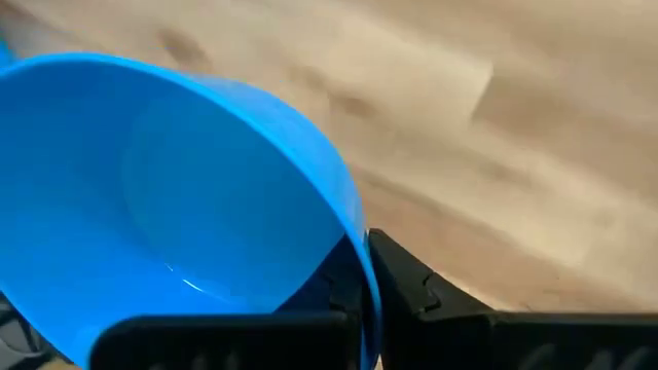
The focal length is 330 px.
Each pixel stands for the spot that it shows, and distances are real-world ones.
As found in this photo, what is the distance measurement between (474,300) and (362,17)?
0.624 ft

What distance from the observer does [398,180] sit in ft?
0.733

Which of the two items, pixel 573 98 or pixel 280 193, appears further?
pixel 573 98

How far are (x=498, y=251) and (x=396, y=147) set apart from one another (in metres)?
0.095

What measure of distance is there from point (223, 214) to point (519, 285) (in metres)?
0.196

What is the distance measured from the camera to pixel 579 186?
196 mm

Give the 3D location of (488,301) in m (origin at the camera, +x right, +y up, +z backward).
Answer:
(0.106, -0.080, -0.229)

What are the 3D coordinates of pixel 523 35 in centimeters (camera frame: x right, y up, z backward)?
(10.5, 8.4, -18.4)

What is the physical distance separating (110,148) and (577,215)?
0.797ft

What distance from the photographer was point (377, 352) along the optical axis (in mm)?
80

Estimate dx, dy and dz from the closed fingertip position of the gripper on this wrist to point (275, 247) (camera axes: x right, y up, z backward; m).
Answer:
(-0.034, -0.006, -0.023)

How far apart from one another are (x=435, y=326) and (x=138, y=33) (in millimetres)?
292

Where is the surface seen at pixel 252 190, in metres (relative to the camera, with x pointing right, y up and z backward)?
(-0.031, -0.002, -0.125)

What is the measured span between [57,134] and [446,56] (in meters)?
0.190

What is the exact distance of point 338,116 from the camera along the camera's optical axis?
0.734 ft

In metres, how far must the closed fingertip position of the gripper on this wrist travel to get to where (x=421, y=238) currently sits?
0.131

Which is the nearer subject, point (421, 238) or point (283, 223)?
point (283, 223)

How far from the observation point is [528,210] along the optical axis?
20.6 centimetres

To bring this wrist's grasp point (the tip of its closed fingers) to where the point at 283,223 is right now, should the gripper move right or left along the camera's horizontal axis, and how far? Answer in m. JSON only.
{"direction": "left", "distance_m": 0.030}

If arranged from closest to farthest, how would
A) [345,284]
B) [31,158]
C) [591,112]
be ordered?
[345,284] < [31,158] < [591,112]

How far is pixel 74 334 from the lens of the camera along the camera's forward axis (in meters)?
0.117

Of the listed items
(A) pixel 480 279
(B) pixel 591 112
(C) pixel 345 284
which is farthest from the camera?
(A) pixel 480 279

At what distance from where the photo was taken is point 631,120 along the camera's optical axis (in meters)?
0.181

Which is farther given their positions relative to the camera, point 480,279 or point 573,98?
point 480,279

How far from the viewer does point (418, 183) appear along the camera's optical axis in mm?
220

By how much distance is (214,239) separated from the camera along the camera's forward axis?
0.447 ft

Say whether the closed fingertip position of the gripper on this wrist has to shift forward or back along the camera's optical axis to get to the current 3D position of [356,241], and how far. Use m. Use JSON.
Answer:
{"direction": "back", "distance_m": 0.037}
